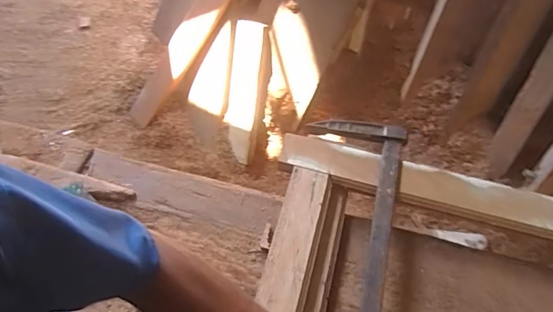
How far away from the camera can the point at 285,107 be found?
4.531 ft

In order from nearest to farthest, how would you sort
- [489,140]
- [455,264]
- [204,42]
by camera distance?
[455,264] → [489,140] → [204,42]

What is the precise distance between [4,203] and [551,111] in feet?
4.023

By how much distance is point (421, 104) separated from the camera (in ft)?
4.343

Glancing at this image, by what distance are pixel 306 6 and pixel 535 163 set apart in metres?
0.731

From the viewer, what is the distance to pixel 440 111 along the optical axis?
1316 mm

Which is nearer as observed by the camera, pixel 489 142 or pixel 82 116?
pixel 489 142

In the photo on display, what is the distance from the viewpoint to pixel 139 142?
1.536m

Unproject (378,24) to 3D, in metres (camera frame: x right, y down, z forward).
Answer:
(0.295, -0.381, 1.323)

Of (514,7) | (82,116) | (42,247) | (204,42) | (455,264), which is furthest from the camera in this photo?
(82,116)

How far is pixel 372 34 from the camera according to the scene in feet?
4.395

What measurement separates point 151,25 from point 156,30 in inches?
2.28

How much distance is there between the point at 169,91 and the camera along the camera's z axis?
1501 millimetres

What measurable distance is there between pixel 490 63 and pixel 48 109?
1.427 metres

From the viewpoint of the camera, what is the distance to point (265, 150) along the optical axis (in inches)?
55.78

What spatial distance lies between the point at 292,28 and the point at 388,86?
0.329 meters

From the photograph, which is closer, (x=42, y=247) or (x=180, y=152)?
(x=42, y=247)

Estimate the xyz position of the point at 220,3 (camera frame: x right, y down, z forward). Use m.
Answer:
(-0.163, -0.446, 1.325)

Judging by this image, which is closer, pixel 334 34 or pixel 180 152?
pixel 334 34

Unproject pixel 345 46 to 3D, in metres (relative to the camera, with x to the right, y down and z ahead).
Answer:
(0.202, -0.320, 1.337)

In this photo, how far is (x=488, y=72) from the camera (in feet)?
4.033

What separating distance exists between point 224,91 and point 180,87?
0.554ft

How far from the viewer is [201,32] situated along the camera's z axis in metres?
1.396
